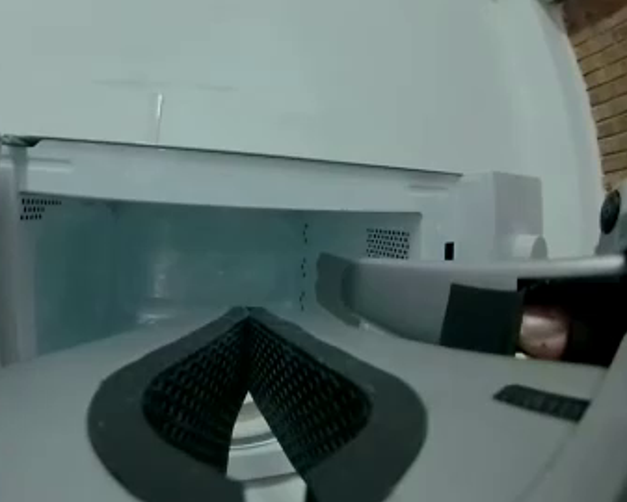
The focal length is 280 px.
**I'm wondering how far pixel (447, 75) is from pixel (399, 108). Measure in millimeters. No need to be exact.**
240 millimetres.

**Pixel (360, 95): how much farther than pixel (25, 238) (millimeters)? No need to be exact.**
462 millimetres.

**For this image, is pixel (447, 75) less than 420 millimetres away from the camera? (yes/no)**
No.

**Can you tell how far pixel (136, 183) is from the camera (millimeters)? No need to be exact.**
132 millimetres.

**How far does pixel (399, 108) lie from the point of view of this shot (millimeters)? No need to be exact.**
623 millimetres.

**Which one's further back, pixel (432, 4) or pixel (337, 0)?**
Pixel (432, 4).

